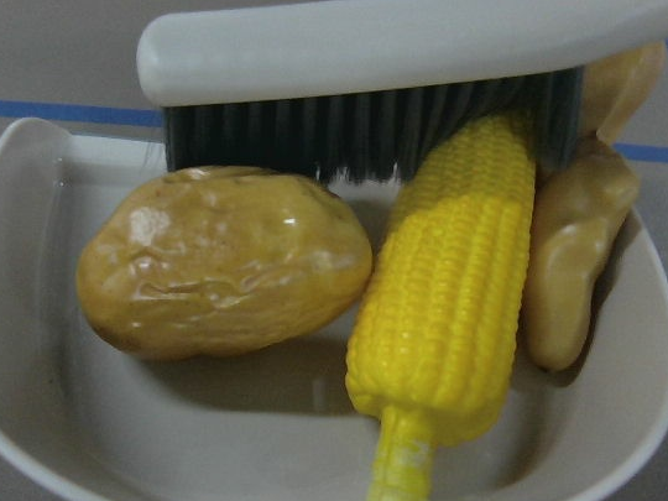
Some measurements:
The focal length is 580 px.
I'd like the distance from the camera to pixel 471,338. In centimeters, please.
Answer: 16.6cm.
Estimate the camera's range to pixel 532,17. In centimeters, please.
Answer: 16.1cm.
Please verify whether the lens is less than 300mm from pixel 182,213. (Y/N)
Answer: Y.
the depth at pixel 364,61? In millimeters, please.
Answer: 159mm.
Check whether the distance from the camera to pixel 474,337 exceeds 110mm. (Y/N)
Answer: Y.
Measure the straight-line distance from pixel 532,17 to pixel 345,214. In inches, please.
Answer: 3.0in.
